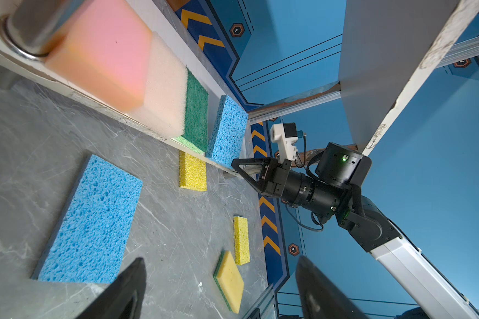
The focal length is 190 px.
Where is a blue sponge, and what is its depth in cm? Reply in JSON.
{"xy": [82, 255], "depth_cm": 18.8}
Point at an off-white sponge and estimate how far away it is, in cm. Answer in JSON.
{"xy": [161, 111], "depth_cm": 21.8}
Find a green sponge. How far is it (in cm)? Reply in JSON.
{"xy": [193, 139], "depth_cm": 28.0}
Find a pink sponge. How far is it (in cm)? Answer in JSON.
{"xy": [101, 55], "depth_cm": 15.6}
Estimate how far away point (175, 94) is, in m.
0.250
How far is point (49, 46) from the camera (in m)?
0.135
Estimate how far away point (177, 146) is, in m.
0.289
